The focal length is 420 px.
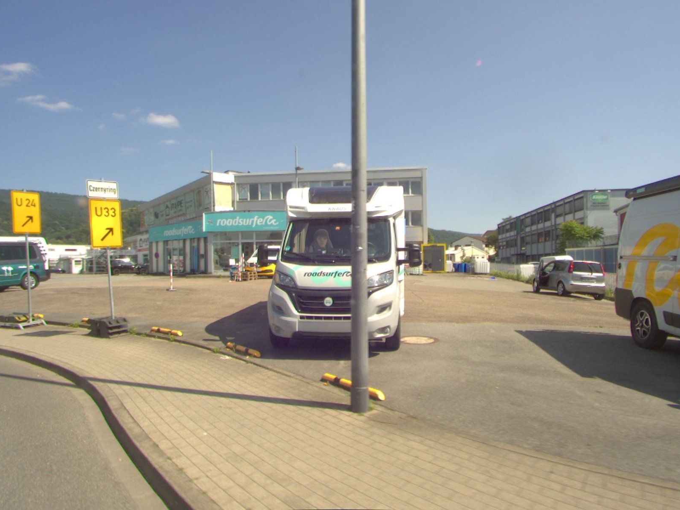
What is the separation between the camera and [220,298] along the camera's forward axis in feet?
44.2

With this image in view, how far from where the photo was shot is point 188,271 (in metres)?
34.6

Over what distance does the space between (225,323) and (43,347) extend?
334cm

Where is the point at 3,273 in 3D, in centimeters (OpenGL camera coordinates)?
(-1307, -70, -1616)

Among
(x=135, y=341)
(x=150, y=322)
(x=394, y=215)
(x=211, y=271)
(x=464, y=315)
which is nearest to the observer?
(x=394, y=215)

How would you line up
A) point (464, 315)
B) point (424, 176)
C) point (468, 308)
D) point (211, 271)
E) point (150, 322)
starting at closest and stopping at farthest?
1. point (150, 322)
2. point (464, 315)
3. point (468, 308)
4. point (211, 271)
5. point (424, 176)

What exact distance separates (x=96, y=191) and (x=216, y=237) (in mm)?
24551

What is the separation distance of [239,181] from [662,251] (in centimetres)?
4599

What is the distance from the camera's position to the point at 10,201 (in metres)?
9.20

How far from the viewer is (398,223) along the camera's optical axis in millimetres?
7773

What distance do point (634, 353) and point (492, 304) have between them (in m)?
6.76

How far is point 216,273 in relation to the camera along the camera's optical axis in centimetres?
3055

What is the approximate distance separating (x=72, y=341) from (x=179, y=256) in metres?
29.2

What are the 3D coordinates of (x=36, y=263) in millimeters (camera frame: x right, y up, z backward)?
(-12822, -360, -17581)

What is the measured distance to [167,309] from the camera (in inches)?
447

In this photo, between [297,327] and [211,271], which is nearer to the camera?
[297,327]

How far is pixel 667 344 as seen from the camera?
634 cm

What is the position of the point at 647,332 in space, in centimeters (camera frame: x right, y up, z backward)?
(488, -119, -663)

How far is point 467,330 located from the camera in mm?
8120

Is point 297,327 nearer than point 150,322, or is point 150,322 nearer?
point 297,327

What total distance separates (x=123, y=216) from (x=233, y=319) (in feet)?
10.6

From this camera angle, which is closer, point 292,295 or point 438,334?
point 292,295

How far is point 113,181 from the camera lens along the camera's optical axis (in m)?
8.32
